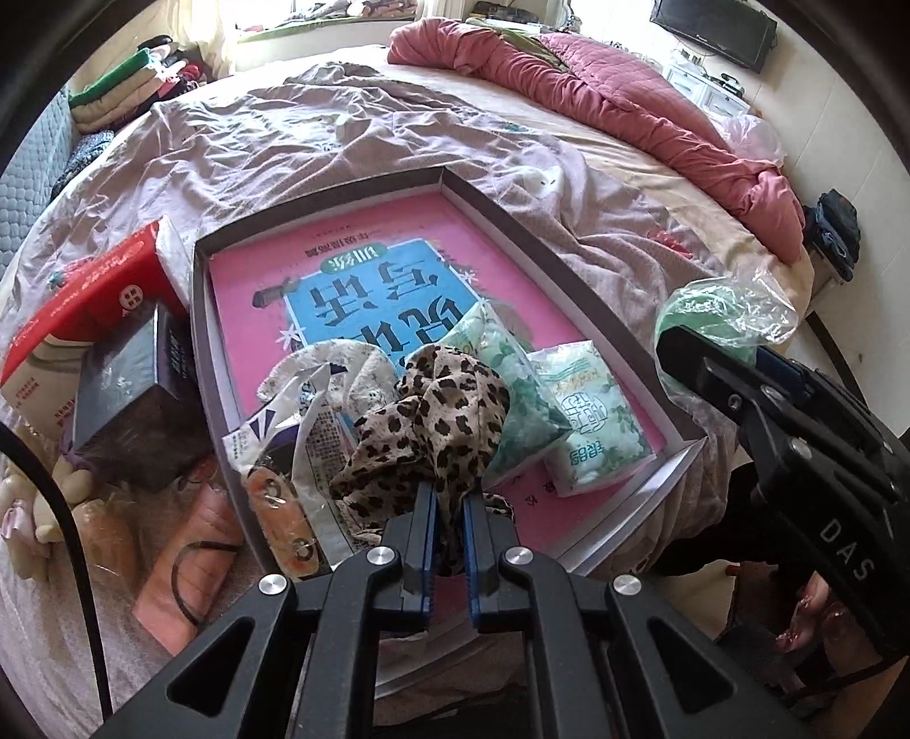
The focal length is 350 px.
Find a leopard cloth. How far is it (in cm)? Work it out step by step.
Location: (438, 410)
Endpoints: (355, 422), (482, 474)
Size in the image = sqrt((482 - 355)^2 + (474 - 422)^2) = 137 px
Physical size ≈ 4.6 cm
Depth = focal length * physical size / size in the image = 350 * 4.6 / 137 = 11.8 cm
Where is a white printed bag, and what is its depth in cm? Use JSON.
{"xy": [307, 432], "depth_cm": 11.7}
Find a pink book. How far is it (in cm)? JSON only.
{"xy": [364, 256], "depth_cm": 23.4}
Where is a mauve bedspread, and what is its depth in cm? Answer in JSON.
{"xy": [342, 125], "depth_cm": 35.9}
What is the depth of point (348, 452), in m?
0.119
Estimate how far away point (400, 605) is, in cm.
6.8
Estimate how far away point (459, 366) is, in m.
0.126
